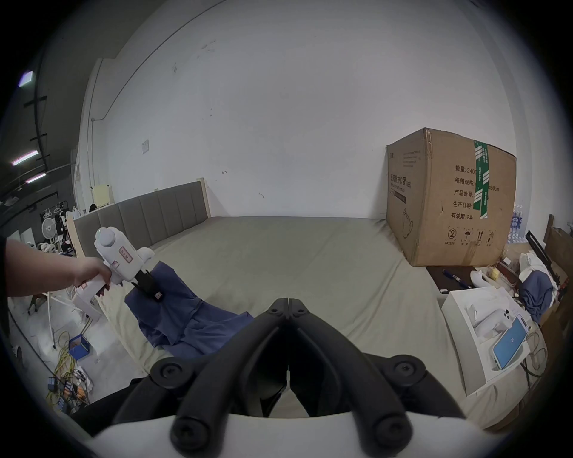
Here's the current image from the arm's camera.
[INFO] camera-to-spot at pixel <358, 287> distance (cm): 46.8
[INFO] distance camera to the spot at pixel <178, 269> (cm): 63.4
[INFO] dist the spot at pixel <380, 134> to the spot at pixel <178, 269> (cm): 135.4
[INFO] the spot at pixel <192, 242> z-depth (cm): 92.9
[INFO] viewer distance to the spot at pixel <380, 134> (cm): 87.6
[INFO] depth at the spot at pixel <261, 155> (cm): 118.8
